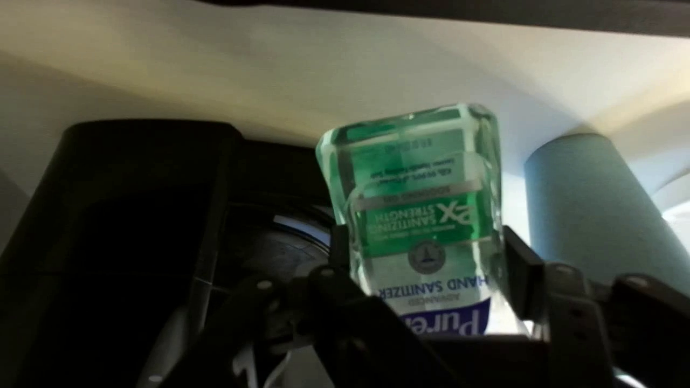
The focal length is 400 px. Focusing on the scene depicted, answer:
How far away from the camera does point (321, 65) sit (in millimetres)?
211

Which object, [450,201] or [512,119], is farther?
[512,119]

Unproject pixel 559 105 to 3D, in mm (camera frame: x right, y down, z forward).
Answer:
(121, -52, 226)

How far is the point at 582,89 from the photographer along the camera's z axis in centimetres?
21.7

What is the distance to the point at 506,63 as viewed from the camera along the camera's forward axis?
20.5 centimetres

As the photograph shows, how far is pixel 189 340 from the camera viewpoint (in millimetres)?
196

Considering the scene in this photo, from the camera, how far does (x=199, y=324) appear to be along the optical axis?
20.2 cm

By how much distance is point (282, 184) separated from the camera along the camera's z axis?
0.250 m

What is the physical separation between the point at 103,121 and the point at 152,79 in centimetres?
5.8

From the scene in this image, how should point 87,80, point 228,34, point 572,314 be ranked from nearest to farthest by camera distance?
point 572,314
point 228,34
point 87,80

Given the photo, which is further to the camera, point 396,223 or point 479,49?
point 479,49

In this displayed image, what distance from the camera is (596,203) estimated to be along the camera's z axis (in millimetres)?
214

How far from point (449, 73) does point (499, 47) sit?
0.087 feet

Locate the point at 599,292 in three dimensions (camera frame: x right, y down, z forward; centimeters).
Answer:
(7.6, 2.9, 11.9)

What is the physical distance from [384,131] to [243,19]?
0.098 metres

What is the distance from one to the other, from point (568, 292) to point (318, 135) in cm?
18.2

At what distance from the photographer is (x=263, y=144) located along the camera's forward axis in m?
0.262

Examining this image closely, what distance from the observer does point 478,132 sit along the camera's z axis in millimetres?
144

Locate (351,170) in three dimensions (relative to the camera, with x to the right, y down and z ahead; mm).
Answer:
(1, -10, 150)

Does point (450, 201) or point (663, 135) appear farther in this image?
point (663, 135)

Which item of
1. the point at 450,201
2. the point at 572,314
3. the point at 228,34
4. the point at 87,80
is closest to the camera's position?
the point at 572,314

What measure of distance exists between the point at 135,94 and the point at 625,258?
0.277 metres

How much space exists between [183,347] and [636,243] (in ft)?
0.744
